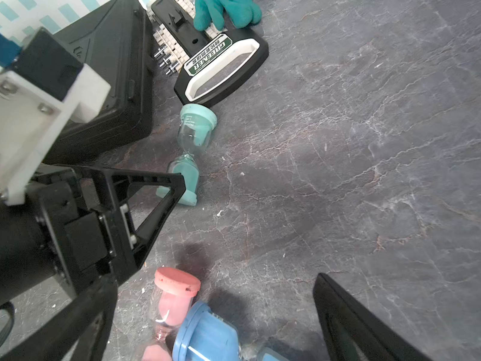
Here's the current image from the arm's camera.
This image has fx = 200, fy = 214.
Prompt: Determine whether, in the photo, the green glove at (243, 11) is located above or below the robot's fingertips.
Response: Above

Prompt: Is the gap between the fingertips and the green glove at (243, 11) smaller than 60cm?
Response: Yes

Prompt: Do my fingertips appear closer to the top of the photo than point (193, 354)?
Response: Yes

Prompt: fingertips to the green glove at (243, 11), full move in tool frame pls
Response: Right: 3.4cm; up: 15.0cm; forward: 27.2cm

